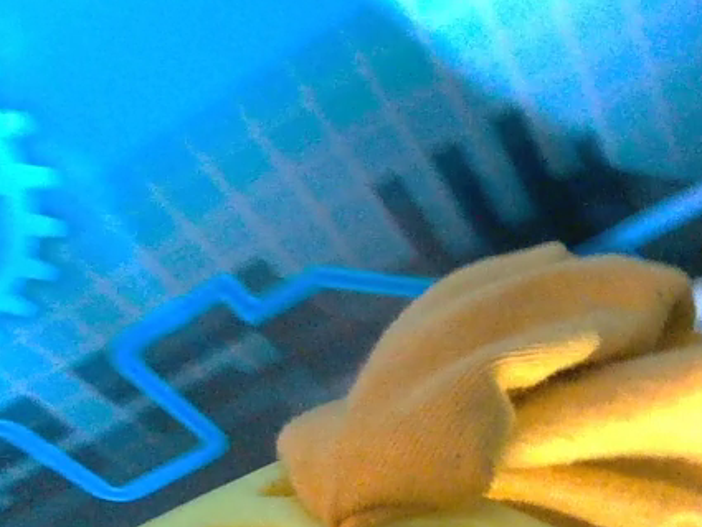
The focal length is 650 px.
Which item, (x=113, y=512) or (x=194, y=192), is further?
(x=113, y=512)

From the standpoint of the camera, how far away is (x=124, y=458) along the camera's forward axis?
0.537 m

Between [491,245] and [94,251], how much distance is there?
272 mm

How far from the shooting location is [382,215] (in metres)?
0.436

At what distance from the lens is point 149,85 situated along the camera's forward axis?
1.174 ft

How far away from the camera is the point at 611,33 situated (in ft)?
1.254

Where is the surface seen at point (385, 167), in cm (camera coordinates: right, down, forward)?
(2.2, -6.2, 41.4)

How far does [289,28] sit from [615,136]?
0.225m

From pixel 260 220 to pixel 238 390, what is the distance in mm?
158

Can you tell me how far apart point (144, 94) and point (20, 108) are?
69 millimetres

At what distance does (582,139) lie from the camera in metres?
0.424

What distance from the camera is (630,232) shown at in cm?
47.7

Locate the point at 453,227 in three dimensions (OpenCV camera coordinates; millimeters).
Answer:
(71, -25, 451)

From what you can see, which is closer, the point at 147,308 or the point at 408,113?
the point at 408,113

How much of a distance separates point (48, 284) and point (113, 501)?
0.240 metres

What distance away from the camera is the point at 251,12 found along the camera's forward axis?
343mm

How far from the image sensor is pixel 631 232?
0.477 metres

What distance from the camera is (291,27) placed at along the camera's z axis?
0.351 m

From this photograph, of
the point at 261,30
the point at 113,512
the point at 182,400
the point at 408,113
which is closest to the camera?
the point at 261,30

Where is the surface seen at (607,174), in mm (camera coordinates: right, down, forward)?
(174, -61, 443)

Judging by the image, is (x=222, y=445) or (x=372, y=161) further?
(x=222, y=445)

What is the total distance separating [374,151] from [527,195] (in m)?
0.115

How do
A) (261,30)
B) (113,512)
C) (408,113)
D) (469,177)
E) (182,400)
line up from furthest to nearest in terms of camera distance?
(113,512) → (182,400) → (469,177) → (408,113) → (261,30)
